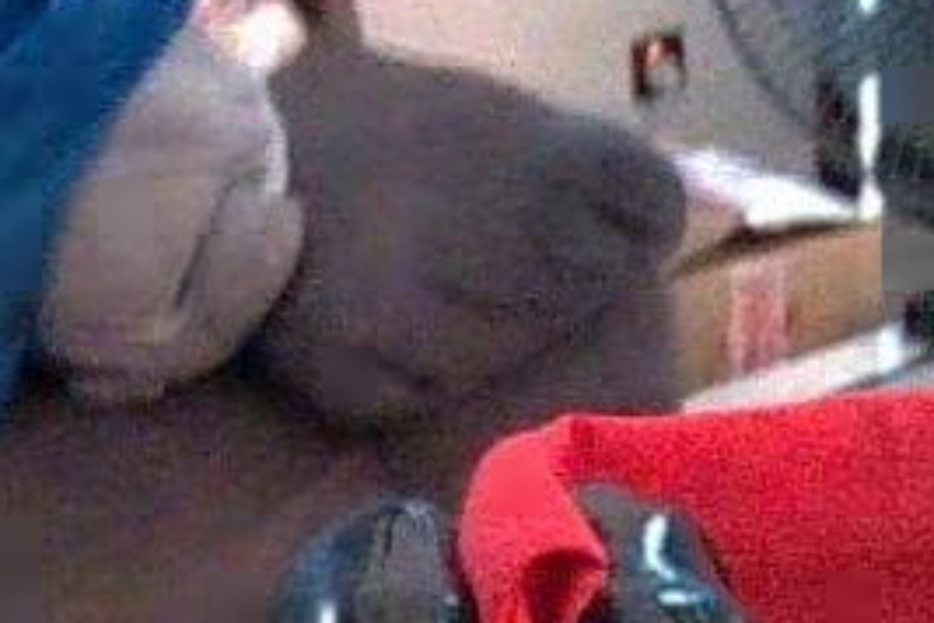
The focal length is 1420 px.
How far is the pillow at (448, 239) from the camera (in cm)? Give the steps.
Real span ≈ 21.0 cm
Endpoints: (304, 232), (668, 252)
Span in the image = sqrt((668 - 304)^2 + (252 - 232)^2) = 365 px
Depth = focal length * real span / span in the image = 1420 * 21.0 / 365 = 81.7 cm
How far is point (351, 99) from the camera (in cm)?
92.9
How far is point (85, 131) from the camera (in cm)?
79.4
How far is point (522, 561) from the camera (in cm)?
7.8
